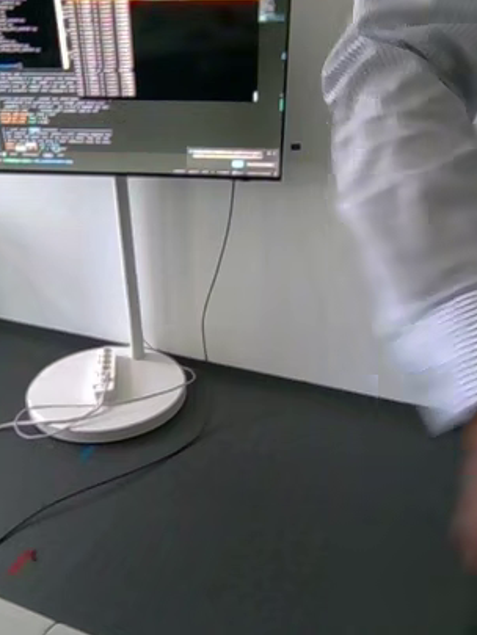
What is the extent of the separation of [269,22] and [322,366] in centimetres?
108.9

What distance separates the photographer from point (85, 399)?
6.721 ft

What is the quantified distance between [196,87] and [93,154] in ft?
1.212

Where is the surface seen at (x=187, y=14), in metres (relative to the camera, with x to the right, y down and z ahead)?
(-0.131, -0.772, 1.570)

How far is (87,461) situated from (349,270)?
0.986 metres

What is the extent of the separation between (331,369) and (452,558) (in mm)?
770

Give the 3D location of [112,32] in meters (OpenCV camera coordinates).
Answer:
(-0.332, -0.752, 1.606)

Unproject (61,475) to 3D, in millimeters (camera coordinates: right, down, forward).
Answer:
(-518, 466, 1770)

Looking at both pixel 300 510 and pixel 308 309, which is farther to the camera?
pixel 308 309

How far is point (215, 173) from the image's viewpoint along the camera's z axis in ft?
5.834

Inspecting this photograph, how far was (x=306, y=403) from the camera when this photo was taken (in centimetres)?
209.7

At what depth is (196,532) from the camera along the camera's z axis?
1.565 metres

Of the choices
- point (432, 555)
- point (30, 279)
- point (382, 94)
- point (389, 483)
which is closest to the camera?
point (382, 94)

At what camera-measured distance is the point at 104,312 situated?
2419 mm

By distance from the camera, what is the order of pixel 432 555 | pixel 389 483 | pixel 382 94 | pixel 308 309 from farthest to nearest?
pixel 308 309 > pixel 389 483 > pixel 432 555 > pixel 382 94

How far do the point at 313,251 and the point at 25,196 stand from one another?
1.112 m

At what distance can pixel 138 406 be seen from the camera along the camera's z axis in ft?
6.603

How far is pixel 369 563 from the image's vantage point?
4.854 ft

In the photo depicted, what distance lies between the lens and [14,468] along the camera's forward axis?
1801 millimetres

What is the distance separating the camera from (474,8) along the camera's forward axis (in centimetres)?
39.2

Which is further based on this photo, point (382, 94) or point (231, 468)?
point (231, 468)

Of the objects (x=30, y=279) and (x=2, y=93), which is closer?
(x=2, y=93)

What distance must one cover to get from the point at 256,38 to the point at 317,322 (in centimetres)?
89.1
